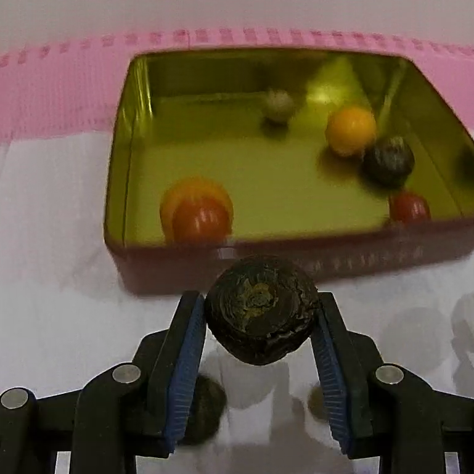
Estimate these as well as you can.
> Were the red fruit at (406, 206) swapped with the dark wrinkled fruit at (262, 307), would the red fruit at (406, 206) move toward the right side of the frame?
no
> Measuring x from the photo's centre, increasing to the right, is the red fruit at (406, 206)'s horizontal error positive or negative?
positive
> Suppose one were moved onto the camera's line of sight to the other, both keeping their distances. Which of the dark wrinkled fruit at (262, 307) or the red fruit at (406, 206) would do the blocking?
the dark wrinkled fruit
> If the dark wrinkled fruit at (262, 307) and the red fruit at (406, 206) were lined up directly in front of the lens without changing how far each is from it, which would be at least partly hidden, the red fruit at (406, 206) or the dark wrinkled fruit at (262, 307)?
the red fruit
